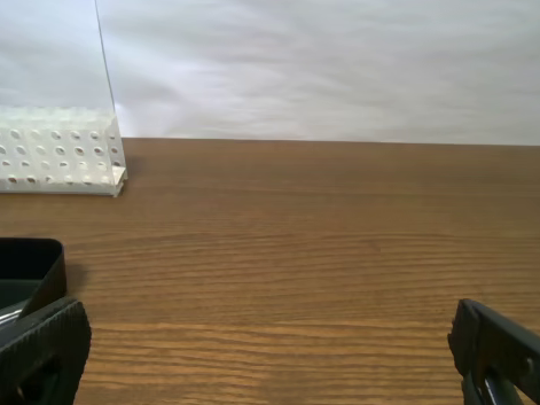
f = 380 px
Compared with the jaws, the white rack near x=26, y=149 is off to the left.
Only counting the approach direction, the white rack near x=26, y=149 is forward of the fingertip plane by thirty-three centimetres.
